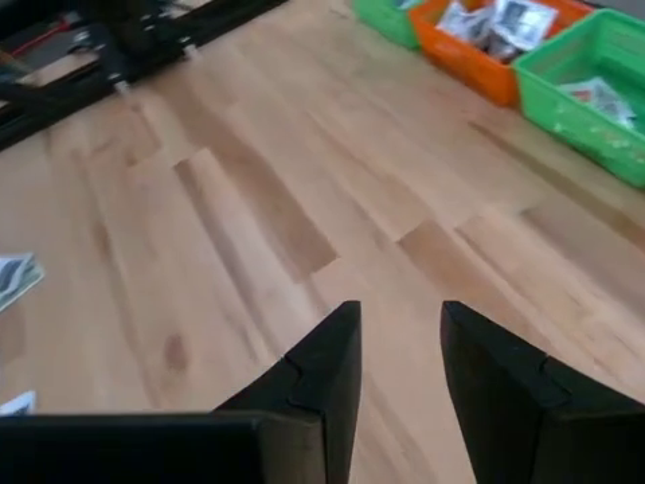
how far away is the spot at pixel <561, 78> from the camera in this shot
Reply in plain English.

The depth of the spot at pixel <561, 78> is 39 cm.

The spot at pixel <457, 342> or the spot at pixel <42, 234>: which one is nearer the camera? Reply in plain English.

From the camera's viewpoint, the closer of the spot at pixel <457, 342> and the spot at pixel <42, 234> is the spot at pixel <457, 342>.

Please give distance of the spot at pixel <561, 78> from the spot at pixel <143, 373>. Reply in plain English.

The vector from the spot at pixel <561, 78> to the spot at pixel <143, 373> has a length of 45 cm.

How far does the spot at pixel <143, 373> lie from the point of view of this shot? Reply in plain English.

Along the camera's viewing axis, the spot at pixel <143, 373> is 36 cm out.

